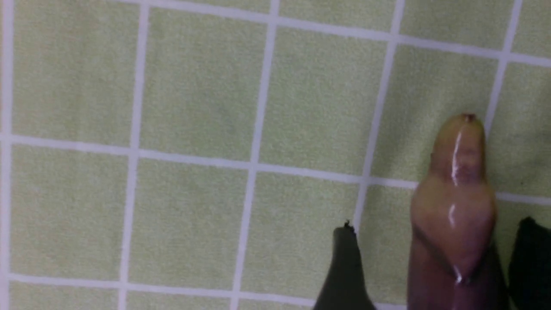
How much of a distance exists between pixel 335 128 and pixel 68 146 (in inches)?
3.64

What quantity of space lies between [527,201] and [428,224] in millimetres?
60

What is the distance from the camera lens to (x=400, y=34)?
5.39 inches

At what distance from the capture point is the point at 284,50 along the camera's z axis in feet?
0.44

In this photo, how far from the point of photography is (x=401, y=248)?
0.15 meters

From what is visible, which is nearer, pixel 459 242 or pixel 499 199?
pixel 459 242

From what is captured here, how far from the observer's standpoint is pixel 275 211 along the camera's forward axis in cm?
14.5

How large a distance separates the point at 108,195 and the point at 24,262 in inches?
1.52

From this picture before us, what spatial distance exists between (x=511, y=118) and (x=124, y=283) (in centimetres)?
15.5

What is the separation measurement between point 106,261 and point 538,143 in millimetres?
166

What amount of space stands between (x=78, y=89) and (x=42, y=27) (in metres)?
0.02

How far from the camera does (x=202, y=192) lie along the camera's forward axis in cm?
14.1

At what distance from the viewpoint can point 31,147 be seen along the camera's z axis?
0.13 meters

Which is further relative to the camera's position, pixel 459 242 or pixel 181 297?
pixel 181 297

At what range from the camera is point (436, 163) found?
0.12 m

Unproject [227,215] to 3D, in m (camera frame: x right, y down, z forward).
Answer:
(-0.021, 0.020, 0.144)

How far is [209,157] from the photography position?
0.455ft

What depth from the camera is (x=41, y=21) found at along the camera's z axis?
125 millimetres

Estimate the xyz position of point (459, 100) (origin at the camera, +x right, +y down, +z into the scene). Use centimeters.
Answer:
(6.4, -2.2, 14.3)

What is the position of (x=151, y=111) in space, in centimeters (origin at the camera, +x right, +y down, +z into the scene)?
(-4.5, -1.7, 13.4)
